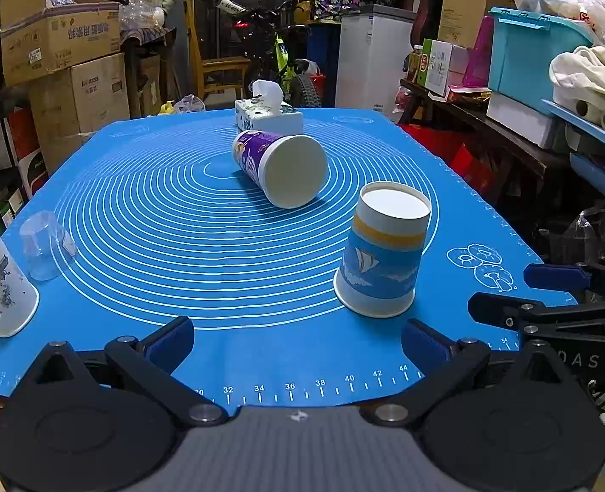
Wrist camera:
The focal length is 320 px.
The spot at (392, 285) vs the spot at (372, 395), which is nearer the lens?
the spot at (372, 395)
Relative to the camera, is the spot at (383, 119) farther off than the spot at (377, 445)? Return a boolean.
true
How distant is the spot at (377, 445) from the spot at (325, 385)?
roughly 0.148 m
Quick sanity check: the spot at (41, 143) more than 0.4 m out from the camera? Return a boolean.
true
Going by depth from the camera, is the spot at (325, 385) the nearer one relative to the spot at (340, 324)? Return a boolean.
true
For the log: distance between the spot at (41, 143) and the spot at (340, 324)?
roughly 1.275 m
